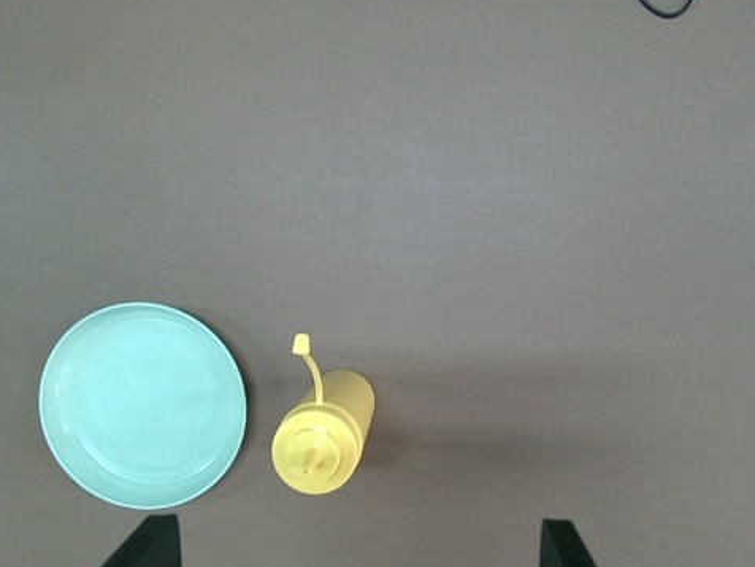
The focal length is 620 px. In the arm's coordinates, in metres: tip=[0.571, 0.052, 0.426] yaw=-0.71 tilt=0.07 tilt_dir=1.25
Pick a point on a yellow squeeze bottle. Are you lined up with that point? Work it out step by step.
Yellow squeeze bottle: at (319, 439)
Going straight down, the gripper lands at: (403, 350)
Gap right in the picture ≈ -0.054 m
Gap up in the picture ≈ -0.041 m
Picture right, in the arm's axes = (cos(yaw), sin(yaw)) = (cos(-0.71), sin(-0.71)) = (0.758, -0.652)
Picture up, in the arm's axes = (-sin(yaw), cos(yaw)) = (0.652, 0.758)
Move = gap right × picture right + gap up × picture up = -0.054 × (0.758, -0.652) + (-0.041) × (0.652, 0.758) = (-0.068, 0.004) m
Target = tip + move = (0.571, 0.052) + (-0.068, 0.004) = (0.503, 0.056) m
Distance to move = √((-0.068)² + 0.004²) = 0.068 m
Lined up (within 0.02 m)? 0.068 ≥ 0.02, so no
